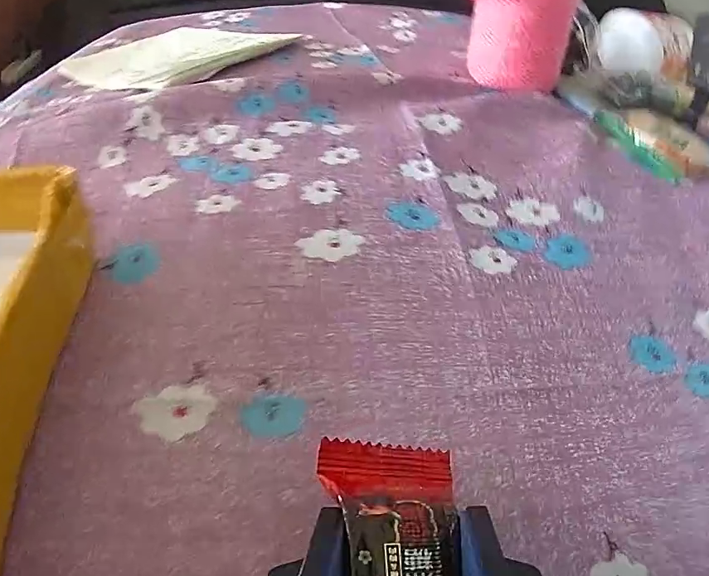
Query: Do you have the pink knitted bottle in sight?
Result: Yes
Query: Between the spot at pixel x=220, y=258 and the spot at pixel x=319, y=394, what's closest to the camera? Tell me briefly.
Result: Going with the spot at pixel x=319, y=394.
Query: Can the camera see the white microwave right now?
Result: No
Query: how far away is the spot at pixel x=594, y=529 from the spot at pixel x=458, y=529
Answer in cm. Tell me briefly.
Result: ~5 cm
